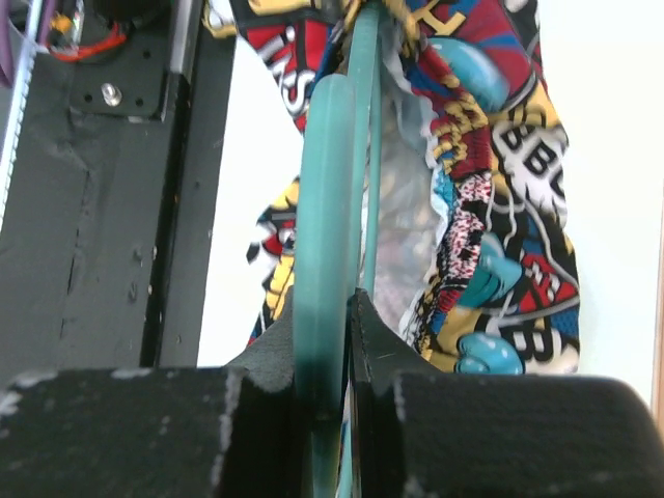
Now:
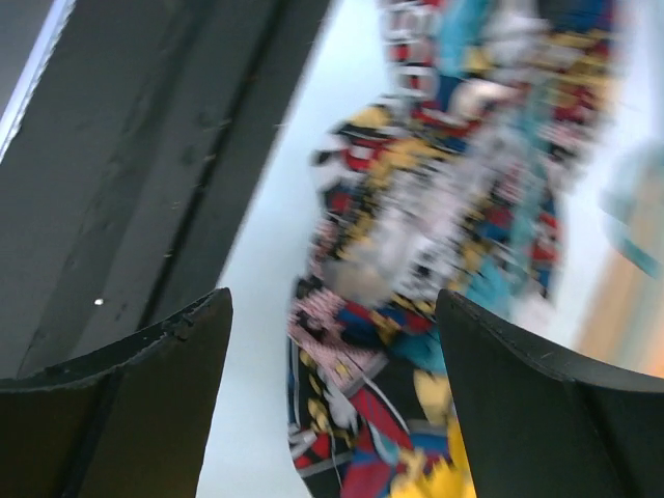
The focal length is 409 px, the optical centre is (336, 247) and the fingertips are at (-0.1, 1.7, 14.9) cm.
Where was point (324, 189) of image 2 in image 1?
[264, 282]
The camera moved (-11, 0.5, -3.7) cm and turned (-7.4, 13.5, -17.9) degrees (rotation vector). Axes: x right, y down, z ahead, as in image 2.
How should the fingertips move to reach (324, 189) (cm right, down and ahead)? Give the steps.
Match in image 1: (264, 282)
Lens distortion: small
Corrected for the turn = (264, 282) rotated by (7.4, -13.5, 17.9) degrees = (160, 189)
Parallax in x = 160 - 324 = -164 px
Pixels from centre = 160 - 336 = -176 px
Depth = (focal length * move right - pixels from centre * move ahead) / parallax = (409 * (-11) - (-176) * (-3.7)) / (-164) = (-4499 - 651.2) / (-164) = -5150.2 / (-164) = 31.4 cm
Right of the camera = (x - centre x) * depth / focal length = (324 - 336) * 31.4 / 409 = -0.9 cm
Down from the camera = (y - centre y) * depth / focal length = (189 - 247) * 31.4 / 409 = -4.5 cm
Offset = (right, down, depth) - fingertips = (-0.9, -4.5, 31.4) - (-0.1, 1.7, 14.9) = (-0.8, -6.2, 16.5) cm
Would closing now pinch that exact spot? no
